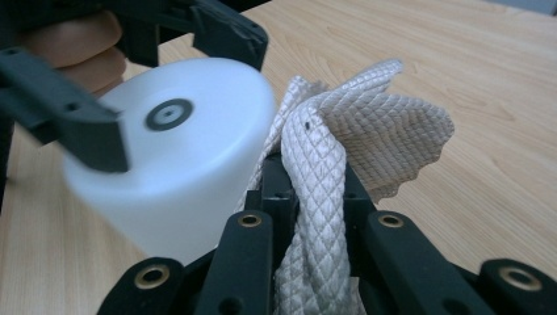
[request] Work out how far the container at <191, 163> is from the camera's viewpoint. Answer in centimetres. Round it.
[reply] about 9 centimetres
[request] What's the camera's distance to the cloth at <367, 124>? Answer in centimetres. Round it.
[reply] about 10 centimetres
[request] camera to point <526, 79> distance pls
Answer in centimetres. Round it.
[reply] about 26 centimetres
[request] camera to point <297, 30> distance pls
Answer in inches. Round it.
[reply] about 16 inches
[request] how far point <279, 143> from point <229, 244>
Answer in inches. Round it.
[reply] about 2 inches
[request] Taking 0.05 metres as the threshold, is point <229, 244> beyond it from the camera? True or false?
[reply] true
